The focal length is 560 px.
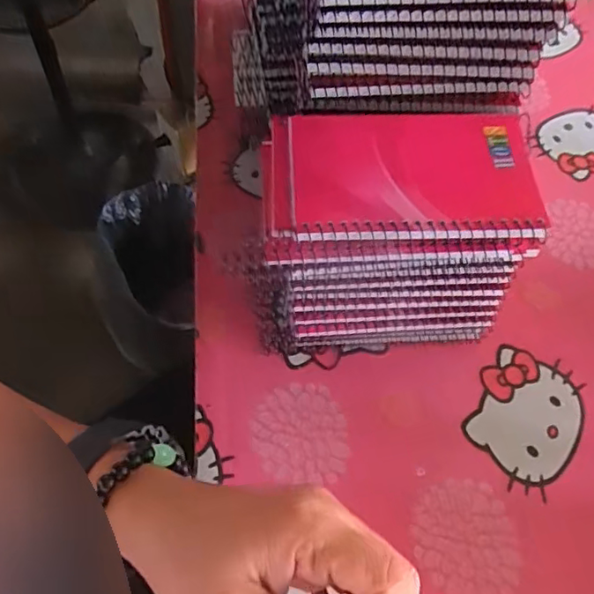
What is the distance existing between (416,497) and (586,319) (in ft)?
0.62

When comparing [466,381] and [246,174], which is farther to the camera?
[246,174]

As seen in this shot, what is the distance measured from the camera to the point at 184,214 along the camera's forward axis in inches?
43.89

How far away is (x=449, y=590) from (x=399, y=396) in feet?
0.38

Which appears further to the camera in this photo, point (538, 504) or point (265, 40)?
point (265, 40)

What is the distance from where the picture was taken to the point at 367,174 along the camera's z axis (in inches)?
11.68

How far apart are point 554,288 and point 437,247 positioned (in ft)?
0.57

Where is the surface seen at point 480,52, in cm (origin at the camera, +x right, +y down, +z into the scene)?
(10.1, -13.5, 30.9)

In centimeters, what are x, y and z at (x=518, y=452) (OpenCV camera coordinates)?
(14.0, 9.9, 35.5)

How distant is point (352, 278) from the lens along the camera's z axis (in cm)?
31.6

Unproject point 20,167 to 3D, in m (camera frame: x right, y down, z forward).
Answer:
(-0.720, -0.339, 1.461)

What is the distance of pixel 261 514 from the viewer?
0.21 metres

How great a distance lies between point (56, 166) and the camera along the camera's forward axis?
4.761 ft

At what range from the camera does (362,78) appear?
32.1cm

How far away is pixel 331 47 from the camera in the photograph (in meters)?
0.30

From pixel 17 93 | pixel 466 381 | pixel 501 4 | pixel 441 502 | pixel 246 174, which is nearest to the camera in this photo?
pixel 501 4

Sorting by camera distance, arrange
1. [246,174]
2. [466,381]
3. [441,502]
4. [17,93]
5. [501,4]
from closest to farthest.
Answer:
[501,4] < [441,502] < [466,381] < [246,174] < [17,93]

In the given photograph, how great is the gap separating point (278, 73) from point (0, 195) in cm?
132.9

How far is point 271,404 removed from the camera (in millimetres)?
367

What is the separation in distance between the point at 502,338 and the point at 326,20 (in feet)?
0.78

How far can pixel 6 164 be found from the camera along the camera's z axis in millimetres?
1471

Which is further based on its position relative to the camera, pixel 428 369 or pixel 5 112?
pixel 5 112

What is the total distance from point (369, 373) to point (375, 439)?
0.04 meters
